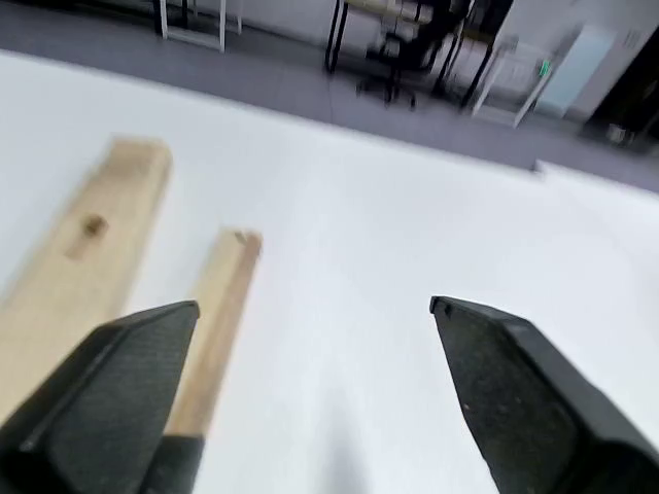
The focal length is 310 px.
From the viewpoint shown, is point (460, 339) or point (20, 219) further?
point (20, 219)

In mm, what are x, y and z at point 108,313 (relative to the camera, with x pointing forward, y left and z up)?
(143, 99, -19)

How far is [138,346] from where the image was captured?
0.225ft

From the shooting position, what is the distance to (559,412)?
0.052 meters

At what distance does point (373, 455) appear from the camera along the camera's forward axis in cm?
14.0

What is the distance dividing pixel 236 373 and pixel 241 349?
0.044ft

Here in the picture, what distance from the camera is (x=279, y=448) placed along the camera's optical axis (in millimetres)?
132

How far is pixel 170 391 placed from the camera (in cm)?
8.4

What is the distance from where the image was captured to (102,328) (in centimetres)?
6.7

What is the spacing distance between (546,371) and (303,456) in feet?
0.357

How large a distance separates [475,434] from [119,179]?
231 millimetres

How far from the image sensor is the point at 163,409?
0.079 meters

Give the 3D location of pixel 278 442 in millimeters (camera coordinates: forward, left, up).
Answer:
(134, 20, -73)

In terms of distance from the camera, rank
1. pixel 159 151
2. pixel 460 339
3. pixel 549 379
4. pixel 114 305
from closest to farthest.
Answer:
pixel 549 379 → pixel 460 339 → pixel 114 305 → pixel 159 151

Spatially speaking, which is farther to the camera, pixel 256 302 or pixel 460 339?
pixel 256 302

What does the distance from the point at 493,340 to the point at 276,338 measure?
12.1 cm

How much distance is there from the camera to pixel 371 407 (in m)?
0.154

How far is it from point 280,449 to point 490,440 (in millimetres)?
92

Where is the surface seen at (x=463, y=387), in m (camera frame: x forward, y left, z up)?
(0.082, -0.036, -0.031)

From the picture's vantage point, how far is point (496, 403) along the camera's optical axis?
0.220ft

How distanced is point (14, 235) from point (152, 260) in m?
0.081

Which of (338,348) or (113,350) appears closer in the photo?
(113,350)

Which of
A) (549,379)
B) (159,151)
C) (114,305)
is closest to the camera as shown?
(549,379)
